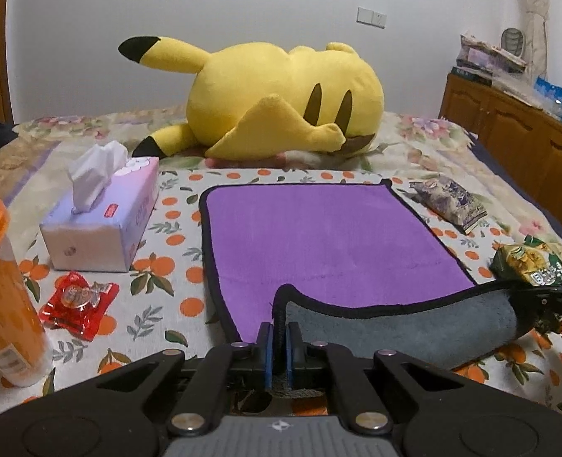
<question>How far does the camera sit from the towel at (329, 236) (millimeters)? Digits only.</question>
<answer>351</answer>
<question>the camera and the bed at (179, 261) less than 100 mm apart?</question>
<answer>Nope</answer>
<question>Along the viewing direction, how far away is the spot at (468, 350) (millimeters)? Digits only.</question>
<answer>206</answer>
<question>Now determine: the spot at (179, 305) or the plush at (279, 102), which is farther from the camera?</question>
<answer>plush at (279, 102)</answer>
<question>Estimate the camera's range to the spot at (286, 399). [millimeters] Digits only.</question>
<answer>187</answer>
